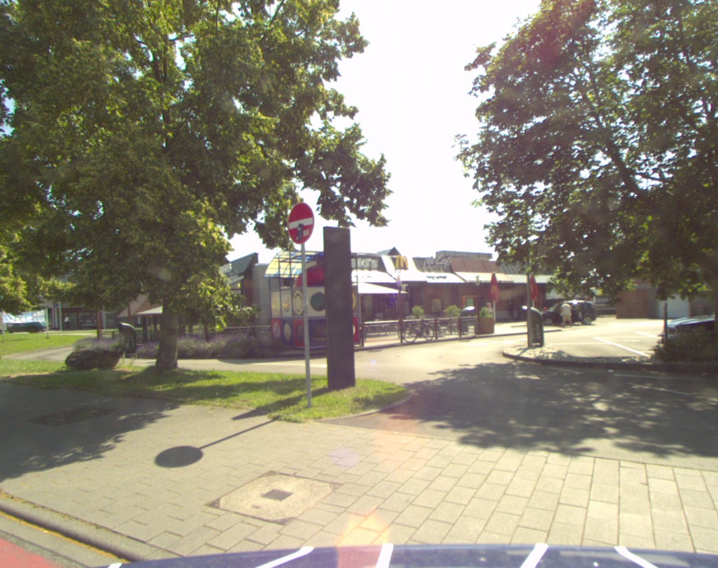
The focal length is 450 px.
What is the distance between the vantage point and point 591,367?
11469 mm

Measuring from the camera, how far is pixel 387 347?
1887cm

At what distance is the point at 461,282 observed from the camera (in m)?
33.9

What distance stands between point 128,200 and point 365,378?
6.52 meters

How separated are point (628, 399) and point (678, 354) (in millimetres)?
4814

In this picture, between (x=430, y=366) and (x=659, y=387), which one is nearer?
(x=659, y=387)

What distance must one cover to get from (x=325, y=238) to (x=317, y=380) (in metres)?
4.54

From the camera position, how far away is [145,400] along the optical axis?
7.85 metres

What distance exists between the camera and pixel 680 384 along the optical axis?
29.3 feet

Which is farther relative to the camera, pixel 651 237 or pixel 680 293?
pixel 680 293

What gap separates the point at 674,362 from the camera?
10740 mm

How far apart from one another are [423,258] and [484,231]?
19280 millimetres

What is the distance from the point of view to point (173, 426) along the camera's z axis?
6120 millimetres

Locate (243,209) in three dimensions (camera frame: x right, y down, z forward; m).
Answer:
(-2.57, -1.66, 10.73)

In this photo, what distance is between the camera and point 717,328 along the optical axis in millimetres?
10759

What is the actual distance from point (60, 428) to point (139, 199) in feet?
10.9

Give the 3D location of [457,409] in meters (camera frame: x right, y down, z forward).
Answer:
(1.61, 2.00, 7.00)

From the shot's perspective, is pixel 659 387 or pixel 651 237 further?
pixel 651 237

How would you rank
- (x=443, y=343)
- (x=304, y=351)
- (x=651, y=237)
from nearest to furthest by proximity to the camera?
(x=651, y=237), (x=304, y=351), (x=443, y=343)

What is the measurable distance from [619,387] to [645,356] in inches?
257

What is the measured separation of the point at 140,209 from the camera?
19.6 ft

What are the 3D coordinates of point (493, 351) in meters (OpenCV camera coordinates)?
(5.02, 2.48, 16.25)

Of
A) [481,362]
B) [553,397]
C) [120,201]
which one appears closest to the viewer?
[120,201]
